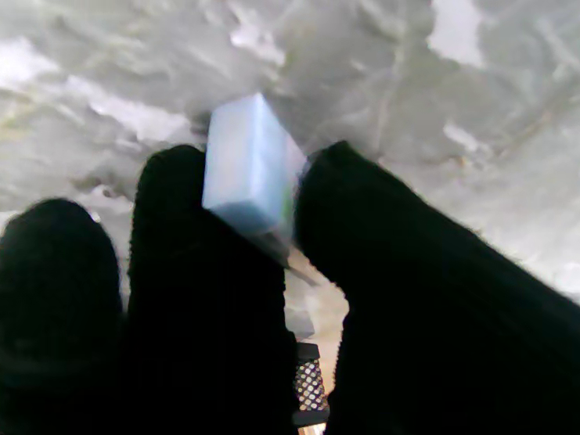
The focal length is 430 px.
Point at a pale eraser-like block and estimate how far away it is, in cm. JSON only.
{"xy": [254, 163], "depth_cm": 8.1}
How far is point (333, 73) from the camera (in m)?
0.074
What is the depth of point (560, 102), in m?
0.089
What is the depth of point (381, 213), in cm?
8.1
